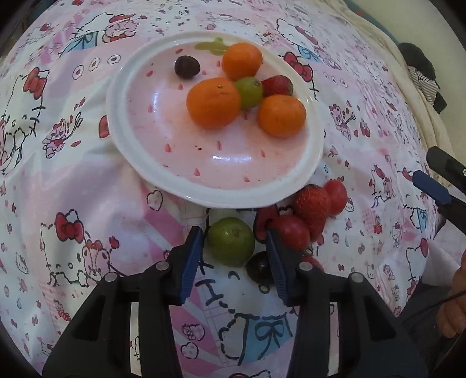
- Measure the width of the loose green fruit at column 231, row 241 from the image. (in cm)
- The loose green fruit at column 231, row 241: about 3.3 centimeters.
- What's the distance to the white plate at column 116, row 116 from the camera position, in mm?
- I'd estimate 99 millimeters.
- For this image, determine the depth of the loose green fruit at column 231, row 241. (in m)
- Around 0.108 meters.
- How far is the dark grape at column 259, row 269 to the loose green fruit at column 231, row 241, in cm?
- That's roughly 2.8 centimeters.
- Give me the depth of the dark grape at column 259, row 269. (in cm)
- Its depth is about 11.1 centimeters.
